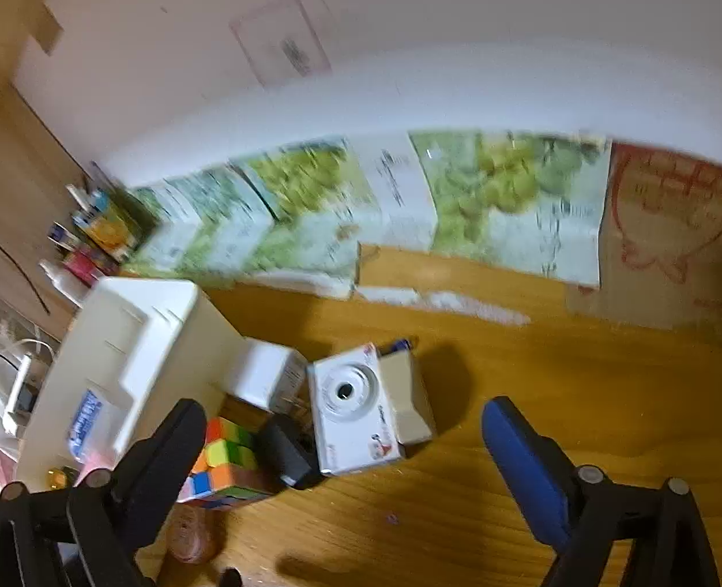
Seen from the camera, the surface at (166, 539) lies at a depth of 222 millimeters.
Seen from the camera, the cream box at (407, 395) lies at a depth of 208 millimeters.
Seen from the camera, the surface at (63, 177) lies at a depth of 472 millimeters.
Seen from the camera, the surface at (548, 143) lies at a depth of 215 millimeters.
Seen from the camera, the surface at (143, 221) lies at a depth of 583 millimeters.
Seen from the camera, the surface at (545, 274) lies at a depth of 263 millimeters.
